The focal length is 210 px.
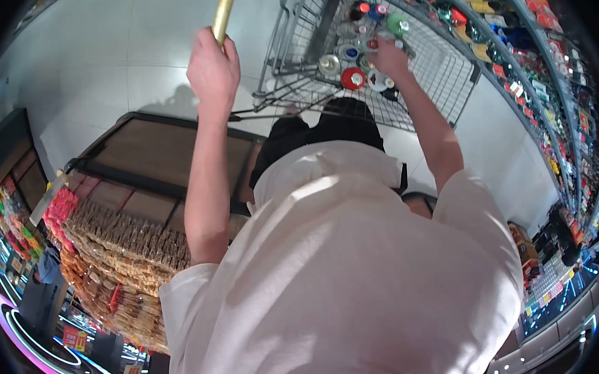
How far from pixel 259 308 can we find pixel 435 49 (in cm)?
107.2

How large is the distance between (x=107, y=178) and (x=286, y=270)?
1.163 metres

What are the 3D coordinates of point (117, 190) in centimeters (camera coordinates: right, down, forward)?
(-89.1, 0.6, 76.5)

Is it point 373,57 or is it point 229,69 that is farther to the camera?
point 373,57

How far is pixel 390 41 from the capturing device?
0.452 m

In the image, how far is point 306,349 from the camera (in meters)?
0.149

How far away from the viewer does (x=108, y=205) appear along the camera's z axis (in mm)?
668

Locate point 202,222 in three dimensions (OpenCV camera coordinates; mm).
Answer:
(-158, 56, 320)

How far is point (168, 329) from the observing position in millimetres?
235

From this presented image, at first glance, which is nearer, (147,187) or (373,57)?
(373,57)

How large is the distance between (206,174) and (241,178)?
720 mm

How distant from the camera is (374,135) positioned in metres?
0.561

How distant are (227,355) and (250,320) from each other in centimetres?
5.2

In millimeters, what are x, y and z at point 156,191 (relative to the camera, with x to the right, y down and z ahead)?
(-694, 15, 872)

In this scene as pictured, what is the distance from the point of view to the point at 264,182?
50.4cm

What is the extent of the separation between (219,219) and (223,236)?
0.030m

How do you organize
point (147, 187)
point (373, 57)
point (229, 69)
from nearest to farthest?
point (229, 69) → point (373, 57) → point (147, 187)

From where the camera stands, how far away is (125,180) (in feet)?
2.732

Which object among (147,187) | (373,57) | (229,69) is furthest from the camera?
(147,187)

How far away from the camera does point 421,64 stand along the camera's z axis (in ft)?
2.350

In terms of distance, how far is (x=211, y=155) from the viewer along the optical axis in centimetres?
32.4

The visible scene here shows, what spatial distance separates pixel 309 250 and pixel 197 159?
23.1 cm
